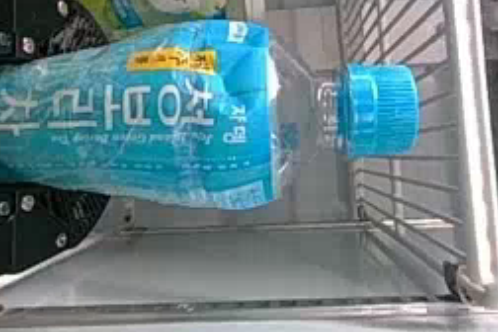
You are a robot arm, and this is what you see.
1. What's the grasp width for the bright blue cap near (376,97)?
About 24 millimeters.
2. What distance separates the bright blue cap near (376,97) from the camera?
About 134 millimeters.
